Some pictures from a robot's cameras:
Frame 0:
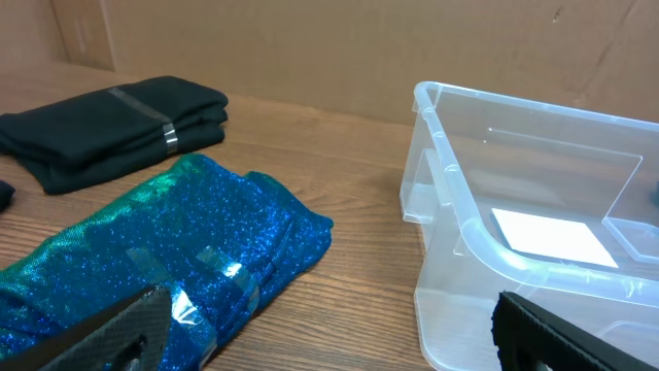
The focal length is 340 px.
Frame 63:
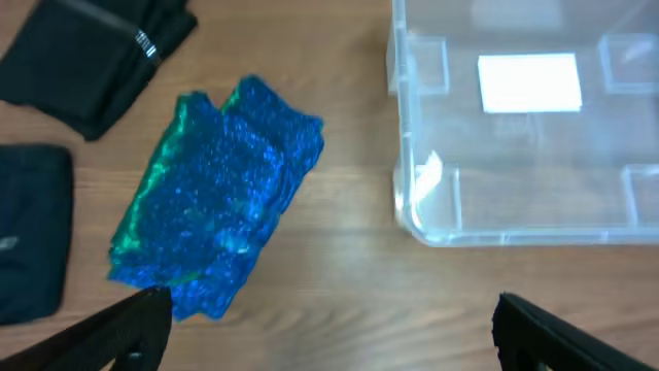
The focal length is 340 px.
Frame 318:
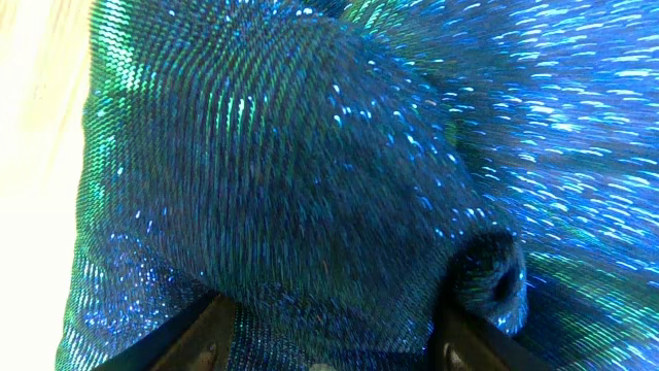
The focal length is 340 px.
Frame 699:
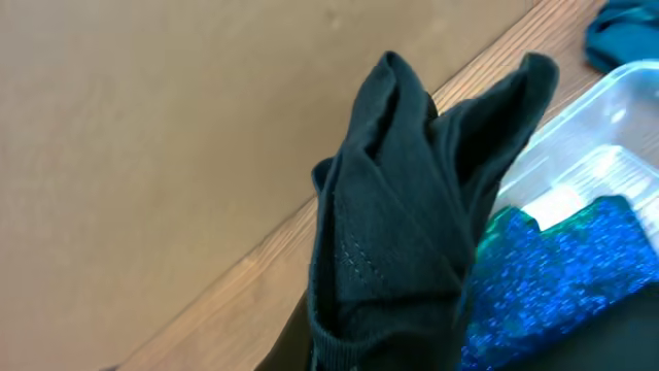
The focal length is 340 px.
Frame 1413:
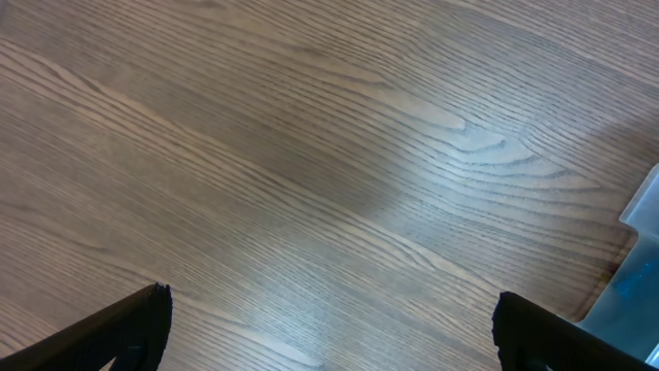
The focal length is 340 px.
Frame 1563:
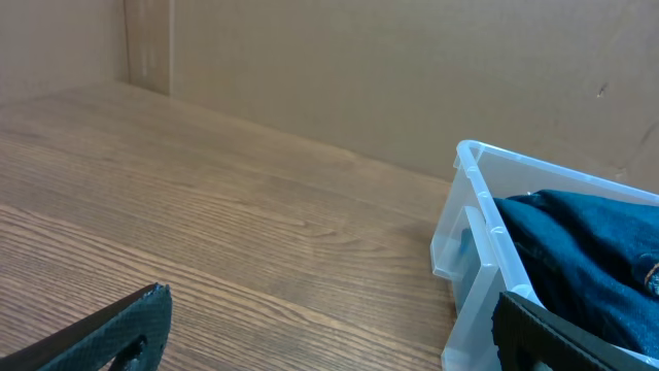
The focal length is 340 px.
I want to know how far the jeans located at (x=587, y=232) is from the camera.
about 277 millimetres
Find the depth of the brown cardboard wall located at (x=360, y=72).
about 561 millimetres
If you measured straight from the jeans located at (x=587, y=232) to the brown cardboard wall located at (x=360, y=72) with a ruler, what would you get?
about 401 millimetres
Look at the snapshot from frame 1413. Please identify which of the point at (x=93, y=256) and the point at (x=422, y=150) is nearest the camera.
the point at (x=422, y=150)
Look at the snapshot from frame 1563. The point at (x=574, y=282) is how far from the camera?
about 249 millimetres
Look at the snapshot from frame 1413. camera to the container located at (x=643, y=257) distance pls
about 296 millimetres
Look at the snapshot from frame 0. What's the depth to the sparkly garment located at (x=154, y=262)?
about 219 millimetres
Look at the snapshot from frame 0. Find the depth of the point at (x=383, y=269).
about 316 millimetres
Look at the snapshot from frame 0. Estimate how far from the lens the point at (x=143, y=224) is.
about 241 millimetres
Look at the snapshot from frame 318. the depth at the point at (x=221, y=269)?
about 91 millimetres
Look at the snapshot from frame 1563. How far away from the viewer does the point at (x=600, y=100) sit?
about 512 millimetres
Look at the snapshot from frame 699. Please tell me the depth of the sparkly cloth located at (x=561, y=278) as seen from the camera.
about 299 millimetres
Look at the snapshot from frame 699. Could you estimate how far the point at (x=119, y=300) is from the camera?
about 514 millimetres
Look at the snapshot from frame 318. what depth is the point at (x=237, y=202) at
about 88 millimetres
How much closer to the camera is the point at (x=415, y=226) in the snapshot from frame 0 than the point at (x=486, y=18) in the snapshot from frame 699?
70 millimetres
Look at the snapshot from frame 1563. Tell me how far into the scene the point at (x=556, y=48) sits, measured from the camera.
about 492 millimetres
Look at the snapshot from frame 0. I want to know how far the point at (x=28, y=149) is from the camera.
about 337 millimetres
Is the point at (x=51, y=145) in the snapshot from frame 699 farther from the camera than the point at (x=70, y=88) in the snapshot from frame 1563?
no
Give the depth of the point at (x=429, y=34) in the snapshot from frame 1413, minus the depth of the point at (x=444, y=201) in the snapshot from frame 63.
-91 millimetres
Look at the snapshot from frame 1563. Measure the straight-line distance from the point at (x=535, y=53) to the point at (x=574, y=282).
about 392 millimetres
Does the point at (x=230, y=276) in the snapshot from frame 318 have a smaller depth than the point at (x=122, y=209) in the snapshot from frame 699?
yes
